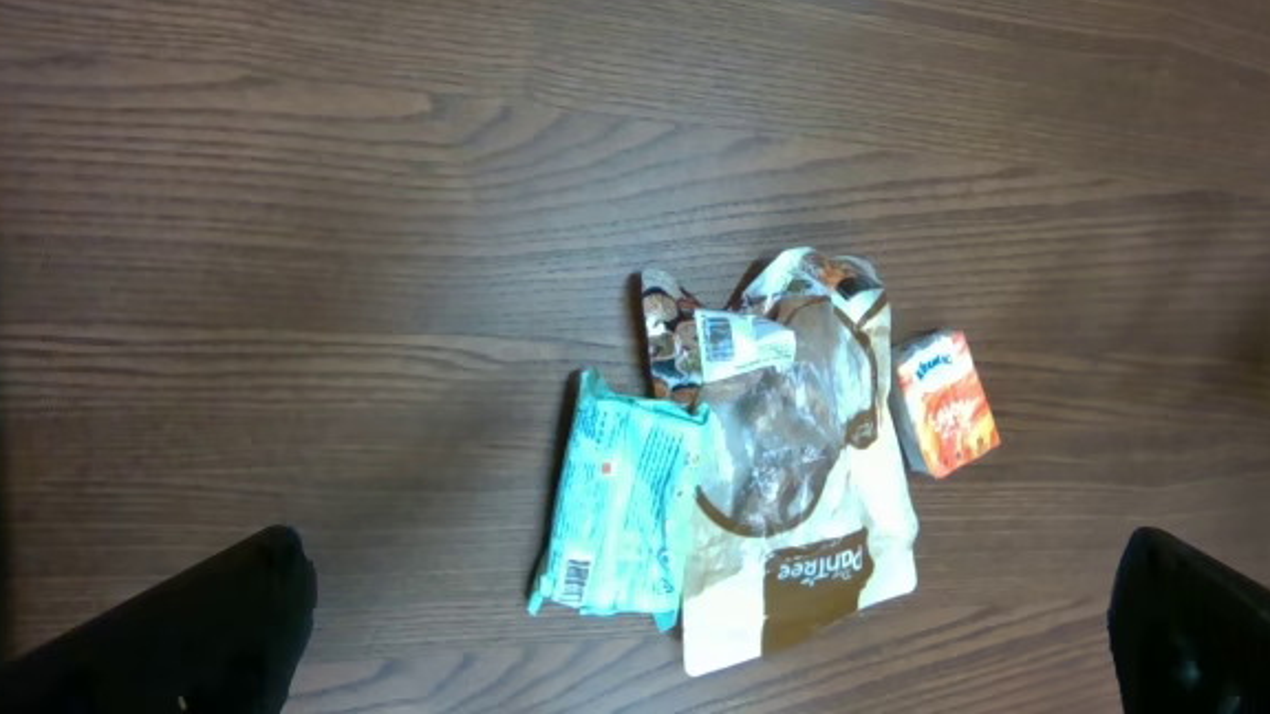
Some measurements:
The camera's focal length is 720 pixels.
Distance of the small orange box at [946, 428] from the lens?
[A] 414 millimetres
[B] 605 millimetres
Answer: [A] 414 millimetres
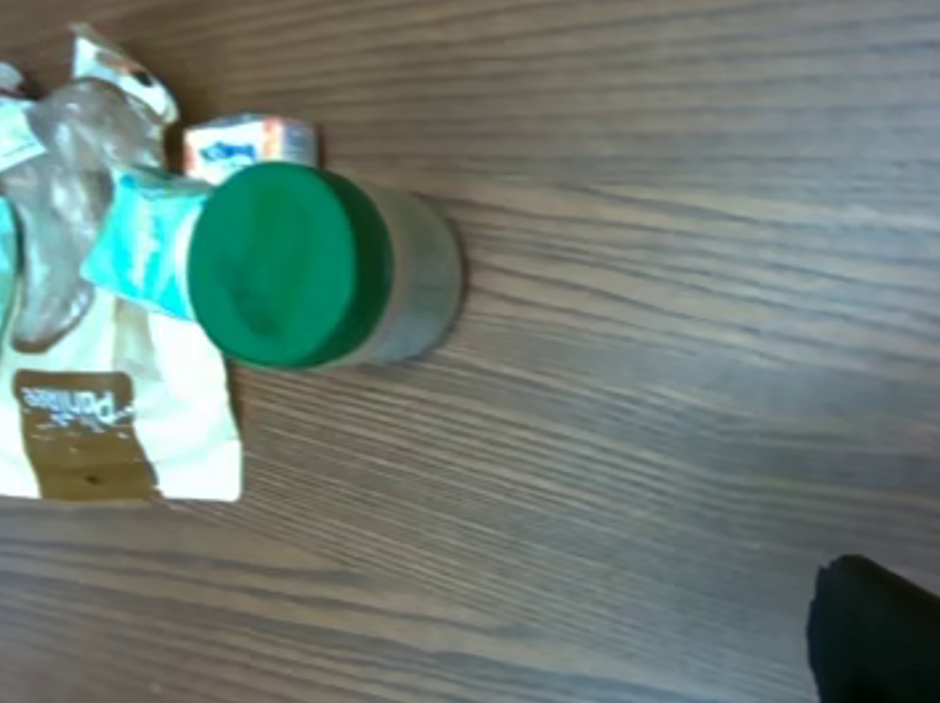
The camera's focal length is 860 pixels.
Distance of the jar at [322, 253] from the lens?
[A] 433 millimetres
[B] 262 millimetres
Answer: [B] 262 millimetres
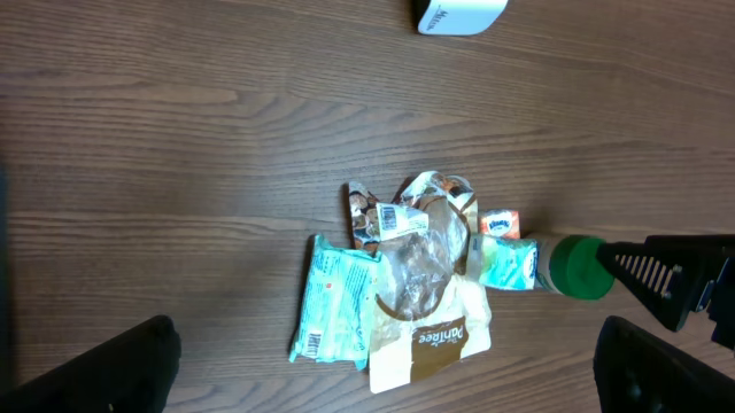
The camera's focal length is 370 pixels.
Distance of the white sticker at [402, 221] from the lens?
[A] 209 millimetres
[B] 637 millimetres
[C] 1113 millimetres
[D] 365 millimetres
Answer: [D] 365 millimetres
